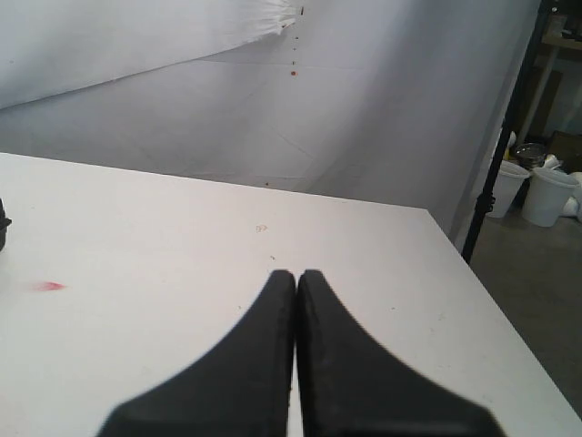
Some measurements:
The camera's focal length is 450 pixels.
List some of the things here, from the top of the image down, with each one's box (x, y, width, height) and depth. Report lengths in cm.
1. black metal pole: [462, 0, 92, 264]; 99.5 cm
2. white plastic sheet: [0, 0, 295, 107]; 84.3 cm
3. white plastic sheet: [0, 0, 538, 239]; 95.9 cm
4. white plastic bucket: [488, 161, 42, 57]; 234.4 cm
5. white plastic bucket: [522, 168, 56, 59]; 239.2 cm
6. white plastic bucket: [570, 172, 12, 31]; 247.4 cm

